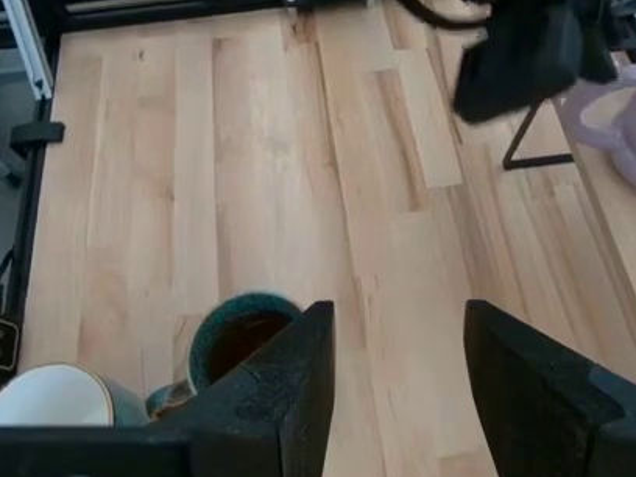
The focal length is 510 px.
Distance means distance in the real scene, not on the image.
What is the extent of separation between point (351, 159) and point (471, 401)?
287 mm

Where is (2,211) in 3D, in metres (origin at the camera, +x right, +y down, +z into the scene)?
(-0.907, -0.080, 1.530)

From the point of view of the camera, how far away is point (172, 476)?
37mm

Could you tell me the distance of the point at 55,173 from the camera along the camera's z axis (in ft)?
1.97

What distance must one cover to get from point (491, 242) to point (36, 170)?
0.52m

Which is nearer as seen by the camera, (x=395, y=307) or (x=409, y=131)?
(x=395, y=307)

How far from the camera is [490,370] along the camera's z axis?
8.7 centimetres

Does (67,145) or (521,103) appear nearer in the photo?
(521,103)

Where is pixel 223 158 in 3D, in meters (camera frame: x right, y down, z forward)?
(-0.107, -0.092, 0.590)

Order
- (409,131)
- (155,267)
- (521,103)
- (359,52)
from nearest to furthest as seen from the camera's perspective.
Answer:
(521,103), (155,267), (409,131), (359,52)

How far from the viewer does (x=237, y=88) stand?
63.3cm

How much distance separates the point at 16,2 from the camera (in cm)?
61.5

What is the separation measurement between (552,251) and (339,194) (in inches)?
9.26

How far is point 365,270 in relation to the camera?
0.52 metres

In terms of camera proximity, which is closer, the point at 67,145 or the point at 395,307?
the point at 395,307

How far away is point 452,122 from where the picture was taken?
0.59 metres

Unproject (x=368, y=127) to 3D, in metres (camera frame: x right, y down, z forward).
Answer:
(0.061, -0.132, 0.593)

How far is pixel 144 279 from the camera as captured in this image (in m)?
0.54

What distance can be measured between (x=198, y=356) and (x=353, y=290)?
0.18 m

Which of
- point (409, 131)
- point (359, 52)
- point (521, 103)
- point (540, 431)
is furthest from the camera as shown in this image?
point (359, 52)

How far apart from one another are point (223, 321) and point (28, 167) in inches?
14.08

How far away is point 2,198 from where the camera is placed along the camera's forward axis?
5.080 feet
